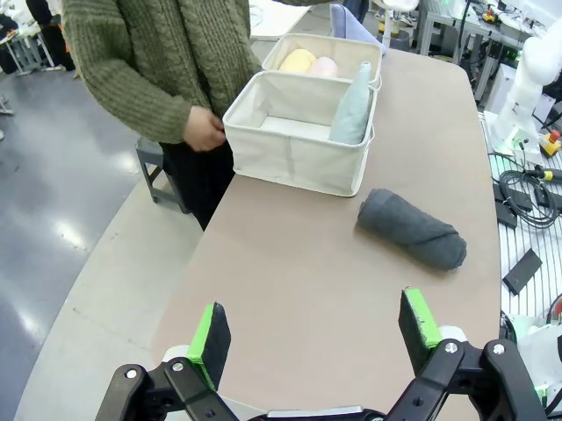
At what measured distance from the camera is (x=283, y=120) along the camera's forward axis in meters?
0.789

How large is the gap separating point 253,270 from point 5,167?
301.7cm

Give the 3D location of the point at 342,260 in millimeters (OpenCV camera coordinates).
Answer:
(113, 85, 564)

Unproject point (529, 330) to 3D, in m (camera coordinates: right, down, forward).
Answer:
(0.591, 0.274, 0.548)

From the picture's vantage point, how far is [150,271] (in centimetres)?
152.4

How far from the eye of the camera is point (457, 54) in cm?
214.0

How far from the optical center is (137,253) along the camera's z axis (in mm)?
1588

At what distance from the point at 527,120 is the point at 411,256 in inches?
30.06

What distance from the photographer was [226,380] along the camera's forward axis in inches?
17.82

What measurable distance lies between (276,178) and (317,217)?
4.86 inches

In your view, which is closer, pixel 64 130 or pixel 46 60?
pixel 64 130

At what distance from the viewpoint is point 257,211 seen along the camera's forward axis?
0.634 m

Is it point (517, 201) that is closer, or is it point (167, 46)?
point (167, 46)

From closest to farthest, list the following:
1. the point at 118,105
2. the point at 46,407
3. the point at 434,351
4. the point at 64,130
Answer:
the point at 434,351
the point at 118,105
the point at 46,407
the point at 64,130

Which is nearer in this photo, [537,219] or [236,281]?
[236,281]

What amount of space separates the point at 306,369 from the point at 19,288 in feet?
6.446

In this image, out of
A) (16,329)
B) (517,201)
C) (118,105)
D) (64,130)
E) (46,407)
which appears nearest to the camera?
(118,105)

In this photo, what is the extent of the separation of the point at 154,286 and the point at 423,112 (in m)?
1.387

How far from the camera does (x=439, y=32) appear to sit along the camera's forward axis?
248.3 centimetres

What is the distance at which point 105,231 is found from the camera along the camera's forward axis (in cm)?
168.4

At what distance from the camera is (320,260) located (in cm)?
56.7

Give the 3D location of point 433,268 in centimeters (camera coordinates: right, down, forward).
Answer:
(28.7, 10.2, 54.1)

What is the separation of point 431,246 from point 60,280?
1.861 metres
